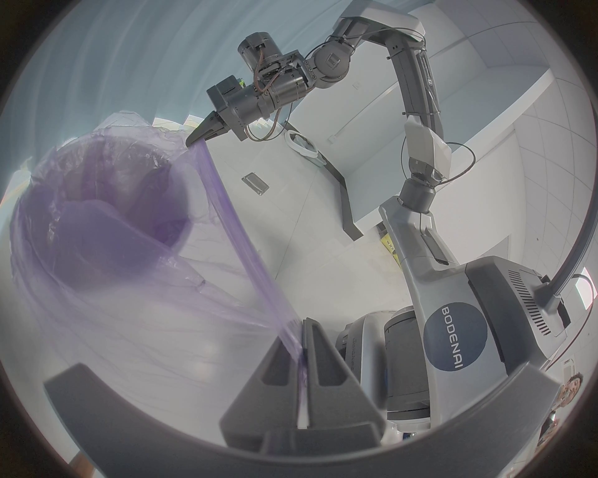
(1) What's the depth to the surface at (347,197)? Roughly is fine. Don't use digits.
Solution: One thousand five hundred seventeen millimetres
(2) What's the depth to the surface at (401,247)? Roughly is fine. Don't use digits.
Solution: Two hundred sixty-six millimetres
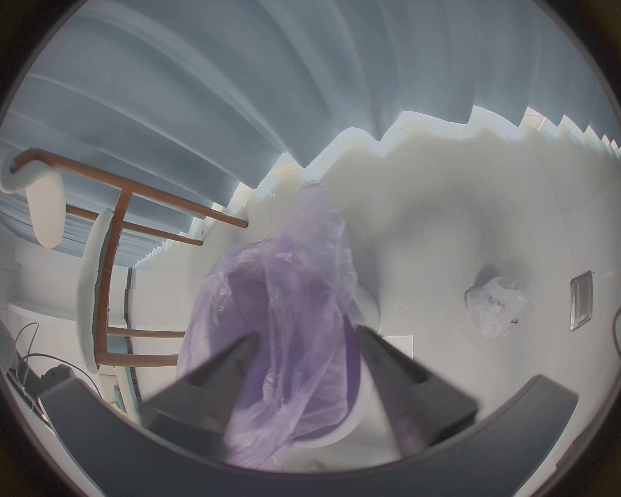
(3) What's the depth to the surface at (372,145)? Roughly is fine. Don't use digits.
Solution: Three hundred eighty-six millimetres
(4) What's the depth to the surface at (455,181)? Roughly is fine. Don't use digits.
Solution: Two hundred seventy-three millimetres
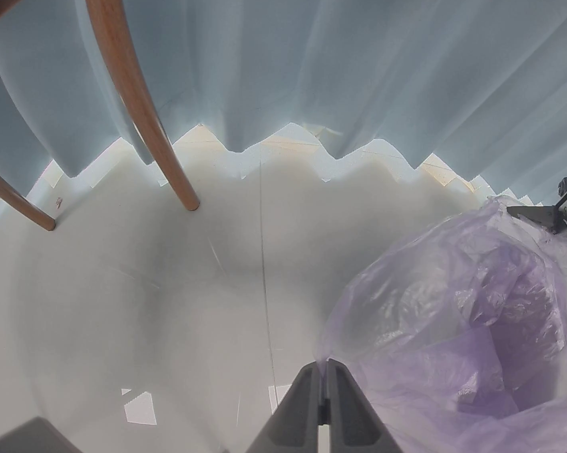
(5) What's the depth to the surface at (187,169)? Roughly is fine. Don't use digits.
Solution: Three hundred ninety-seven millimetres
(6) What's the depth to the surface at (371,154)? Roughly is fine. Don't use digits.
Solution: Four hundred eighty-eight millimetres
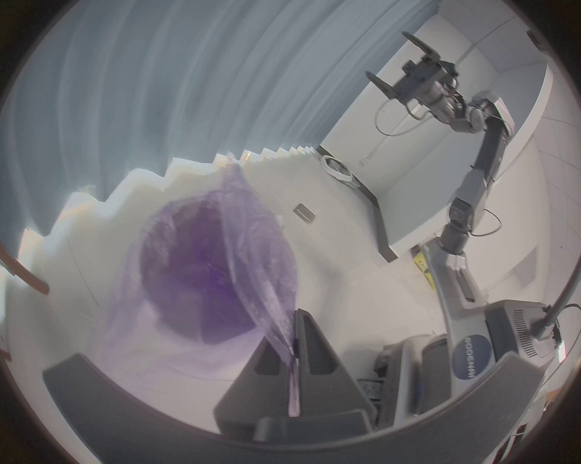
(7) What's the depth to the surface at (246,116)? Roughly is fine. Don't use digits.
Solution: Five hundred fifty-two millimetres
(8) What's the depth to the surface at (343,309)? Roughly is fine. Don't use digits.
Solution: Five hundred fifty-seven millimetres
